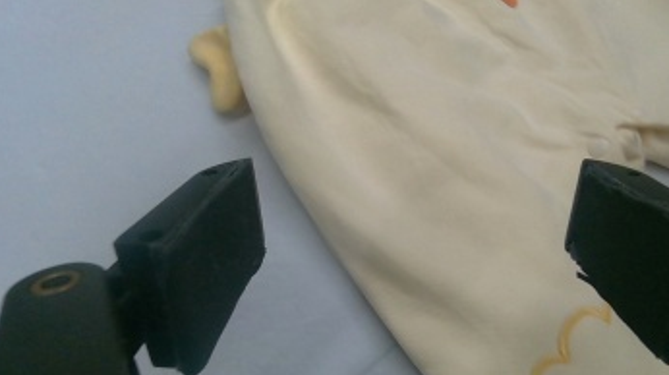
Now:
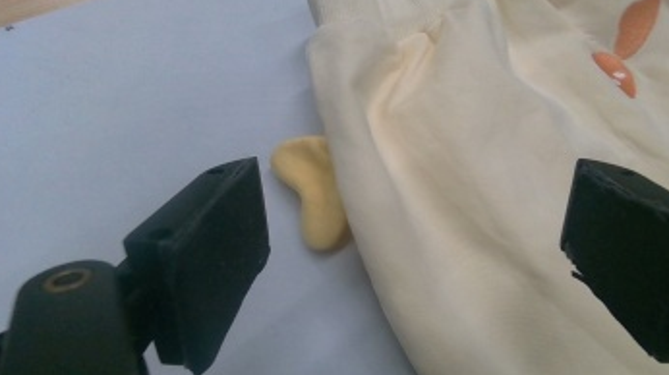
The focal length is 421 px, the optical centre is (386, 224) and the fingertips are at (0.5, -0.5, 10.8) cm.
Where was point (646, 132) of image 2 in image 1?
[519, 27]
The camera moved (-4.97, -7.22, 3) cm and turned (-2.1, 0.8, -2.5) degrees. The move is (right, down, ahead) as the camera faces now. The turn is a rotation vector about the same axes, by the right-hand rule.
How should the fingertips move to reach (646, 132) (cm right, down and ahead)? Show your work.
In image 1: (519, 27)
Lens distortion: small
Corrected for the turn = (519, 27) rotated by (2.1, -0.8, 2.5) degrees = (524, 15)
Shift in x = 524 − 646 = -122 px
Pixels from centre = 524 − 386 = 138 px
Depth = (focal length × move right − pixels from centre × move ahead) / shift = (421 × (-4.97) − 138 × 3) / (-122) = (-2092.37 − 414) / (-122) = -2506.37 / (-122) = 20.5 cm
Right of the camera = (x − centre x) × depth / focal length = (646 − 386) × 20.5 / 421 = 12.7 cm
Down from the camera = (y − centre y) × depth / focal length = (132 − 224) × 20.5 / 421 = -4.5 cm
Offset = (right, down, depth) − fingertips = (12.7, -4.5, 20.5) − (0.5, -0.5, 10.8) = (12.2, -4.0, 9.7) cm
Would closing now pinch that exact spot? no
